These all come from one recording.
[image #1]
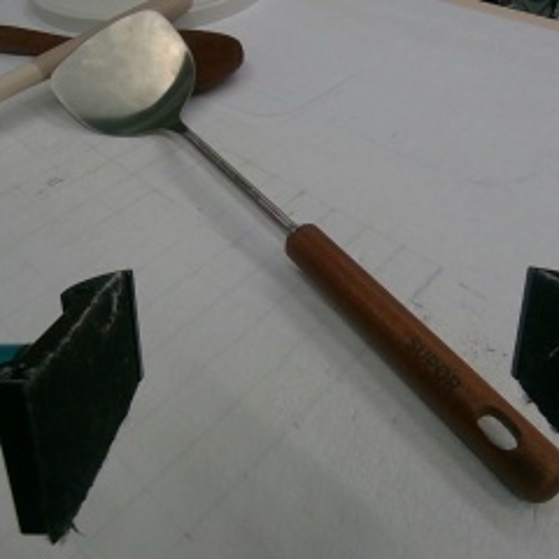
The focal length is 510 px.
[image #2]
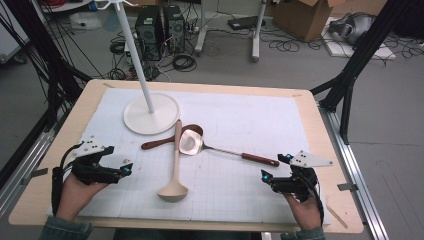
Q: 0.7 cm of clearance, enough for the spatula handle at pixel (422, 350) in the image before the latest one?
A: No.
